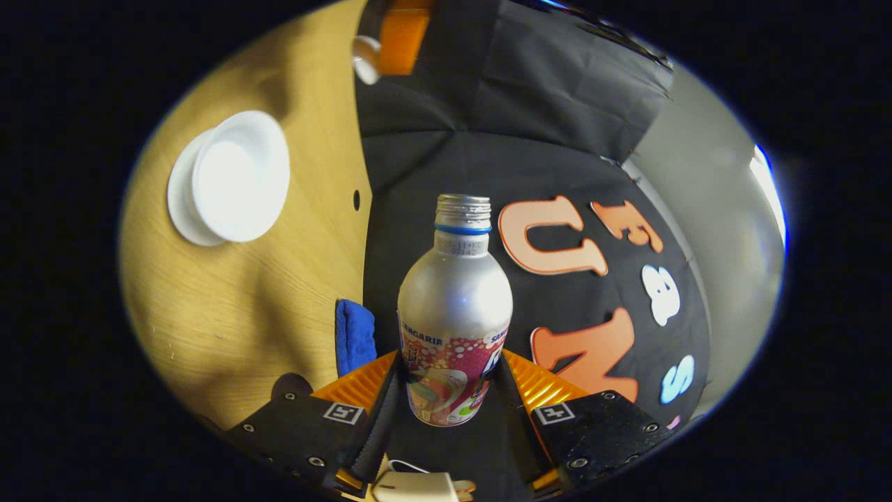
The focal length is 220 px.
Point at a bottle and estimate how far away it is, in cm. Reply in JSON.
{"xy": [454, 302], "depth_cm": 8.9}
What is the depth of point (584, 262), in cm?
54.5
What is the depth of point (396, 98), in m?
0.55
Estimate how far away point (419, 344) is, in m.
0.10
